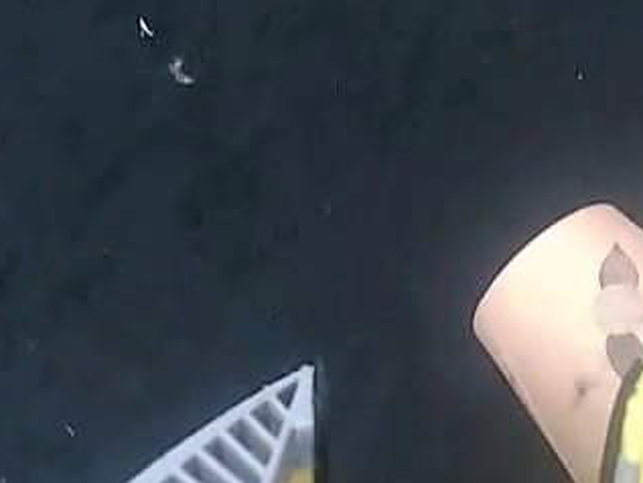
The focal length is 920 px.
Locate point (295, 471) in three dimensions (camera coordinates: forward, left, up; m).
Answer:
(0.117, 0.003, -0.029)

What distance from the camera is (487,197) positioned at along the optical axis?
0.282 m

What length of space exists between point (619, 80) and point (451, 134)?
5.9 centimetres

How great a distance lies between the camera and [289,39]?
0.306 m

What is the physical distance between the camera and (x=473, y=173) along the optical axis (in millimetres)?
285

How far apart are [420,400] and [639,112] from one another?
116mm

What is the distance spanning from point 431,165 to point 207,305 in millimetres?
80

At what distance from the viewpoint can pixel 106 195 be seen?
0.954 ft

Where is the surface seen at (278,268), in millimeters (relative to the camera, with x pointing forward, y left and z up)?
(279, 13, -8)

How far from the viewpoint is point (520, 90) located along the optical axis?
293 mm

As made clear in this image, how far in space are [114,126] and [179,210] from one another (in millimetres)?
37

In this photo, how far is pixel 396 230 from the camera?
0.920ft

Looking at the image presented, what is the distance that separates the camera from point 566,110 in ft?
0.949

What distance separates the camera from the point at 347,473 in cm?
26.4

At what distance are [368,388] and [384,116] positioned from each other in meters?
0.086

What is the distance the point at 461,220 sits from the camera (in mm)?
280

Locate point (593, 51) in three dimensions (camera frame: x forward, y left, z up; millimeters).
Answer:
(296, -89, 62)

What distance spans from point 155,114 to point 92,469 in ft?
0.360
